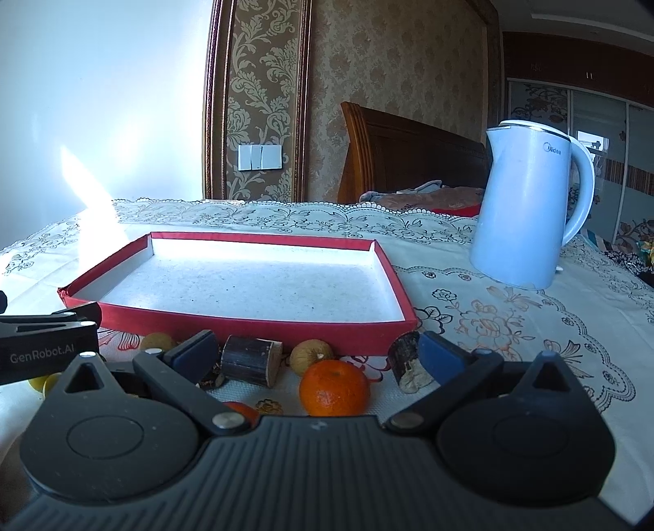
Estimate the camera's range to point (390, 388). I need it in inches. 7.8
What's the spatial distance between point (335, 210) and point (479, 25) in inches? 109.0
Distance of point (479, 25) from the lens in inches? 73.6
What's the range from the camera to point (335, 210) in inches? 25.9
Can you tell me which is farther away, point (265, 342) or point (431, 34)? point (431, 34)
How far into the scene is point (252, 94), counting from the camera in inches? 36.1
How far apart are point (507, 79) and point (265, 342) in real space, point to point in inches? 155.6
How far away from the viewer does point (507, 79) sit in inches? 102.4
